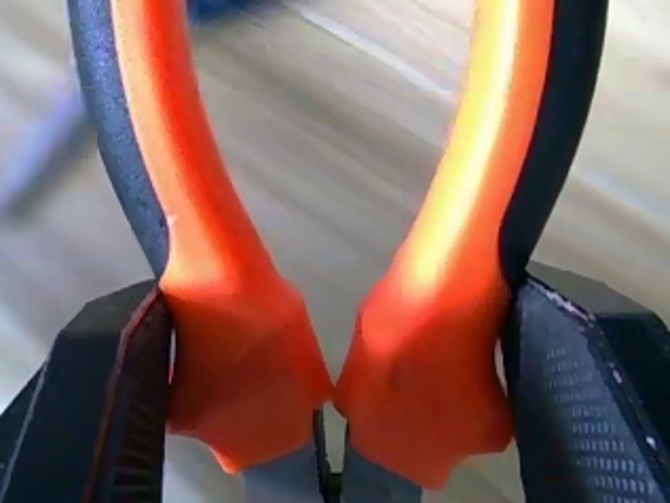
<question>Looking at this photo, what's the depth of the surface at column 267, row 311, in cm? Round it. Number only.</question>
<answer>9</answer>
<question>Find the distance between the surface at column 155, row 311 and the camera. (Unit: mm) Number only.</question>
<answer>87</answer>
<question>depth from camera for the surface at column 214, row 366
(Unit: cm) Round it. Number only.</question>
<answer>9</answer>
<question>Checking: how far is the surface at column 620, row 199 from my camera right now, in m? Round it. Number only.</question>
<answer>0.22</answer>
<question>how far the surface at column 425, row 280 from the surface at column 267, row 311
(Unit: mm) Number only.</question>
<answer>17</answer>
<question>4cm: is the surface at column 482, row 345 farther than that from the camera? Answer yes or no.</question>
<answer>Yes.</answer>
